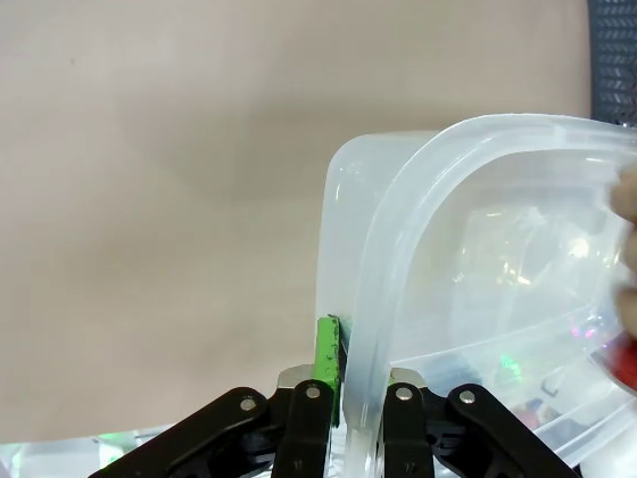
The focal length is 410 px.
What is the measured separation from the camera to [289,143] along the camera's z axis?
334mm

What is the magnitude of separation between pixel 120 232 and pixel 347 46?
242 mm

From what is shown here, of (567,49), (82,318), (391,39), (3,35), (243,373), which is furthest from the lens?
(567,49)

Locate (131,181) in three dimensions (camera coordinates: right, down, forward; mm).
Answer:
(-144, -45, 293)

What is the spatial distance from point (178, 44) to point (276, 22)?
0.08 m

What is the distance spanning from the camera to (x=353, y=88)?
1.112 feet

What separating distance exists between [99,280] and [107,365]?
0.08 m

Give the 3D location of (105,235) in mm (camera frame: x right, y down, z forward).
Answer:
(-169, -4, 297)

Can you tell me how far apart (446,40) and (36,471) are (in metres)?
0.69

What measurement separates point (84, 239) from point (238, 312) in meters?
0.15

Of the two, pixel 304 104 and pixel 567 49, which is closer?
pixel 304 104

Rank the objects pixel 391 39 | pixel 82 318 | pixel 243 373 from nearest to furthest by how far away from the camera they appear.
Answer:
1. pixel 82 318
2. pixel 391 39
3. pixel 243 373

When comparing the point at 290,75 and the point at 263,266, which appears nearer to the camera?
the point at 290,75

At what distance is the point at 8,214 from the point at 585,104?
0.66 metres

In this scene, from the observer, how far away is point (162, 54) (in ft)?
0.90

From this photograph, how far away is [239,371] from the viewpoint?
0.38 metres

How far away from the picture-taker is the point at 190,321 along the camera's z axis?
0.35m

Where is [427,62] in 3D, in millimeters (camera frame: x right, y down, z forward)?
(102, -168, 357)

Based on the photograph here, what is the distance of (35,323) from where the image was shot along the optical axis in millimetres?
291

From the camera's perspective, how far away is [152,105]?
283mm

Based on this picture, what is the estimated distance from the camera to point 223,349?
1.207ft

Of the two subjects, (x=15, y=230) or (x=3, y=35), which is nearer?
(x=3, y=35)

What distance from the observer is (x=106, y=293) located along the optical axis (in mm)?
310
